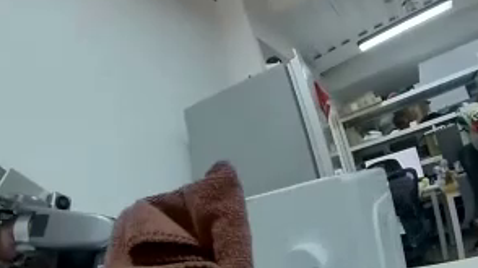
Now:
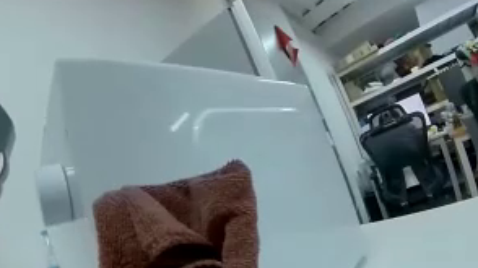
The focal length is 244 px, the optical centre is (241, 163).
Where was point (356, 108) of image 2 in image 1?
[354, 153]
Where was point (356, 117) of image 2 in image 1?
[354, 162]
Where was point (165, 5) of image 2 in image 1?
[200, 35]
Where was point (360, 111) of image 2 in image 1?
[357, 156]
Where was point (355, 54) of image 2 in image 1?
[359, 103]
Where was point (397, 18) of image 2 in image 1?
[401, 72]
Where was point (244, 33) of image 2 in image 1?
[297, 91]
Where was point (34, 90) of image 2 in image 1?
[77, 100]
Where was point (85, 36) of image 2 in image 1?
[128, 54]
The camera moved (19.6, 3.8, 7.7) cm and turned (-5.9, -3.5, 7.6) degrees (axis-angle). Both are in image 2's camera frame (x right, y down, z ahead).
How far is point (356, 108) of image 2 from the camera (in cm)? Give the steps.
Same point in image 1: (354, 153)
Lens distortion: too large to triangulate
Estimated depth ≈ 297.9 cm
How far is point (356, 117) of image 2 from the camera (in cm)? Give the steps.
Same point in image 1: (354, 162)
Lens distortion: too large to triangulate
Estimated depth ≈ 295.0 cm
